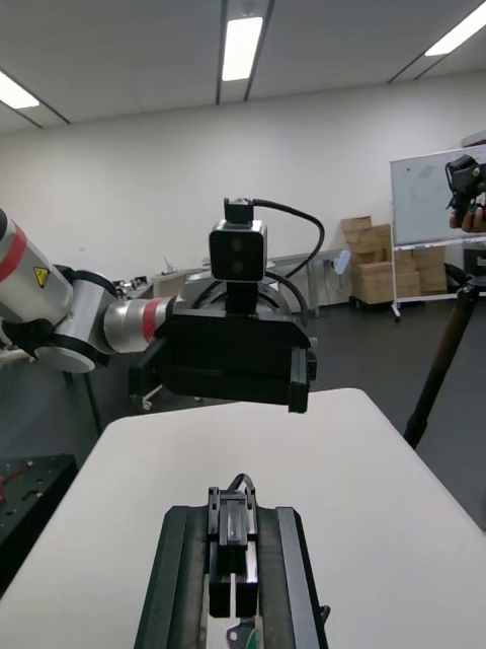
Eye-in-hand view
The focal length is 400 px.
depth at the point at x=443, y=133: 4.54 meters.
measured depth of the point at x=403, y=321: 4.24 meters.
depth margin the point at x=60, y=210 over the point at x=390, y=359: 1.41 meters.
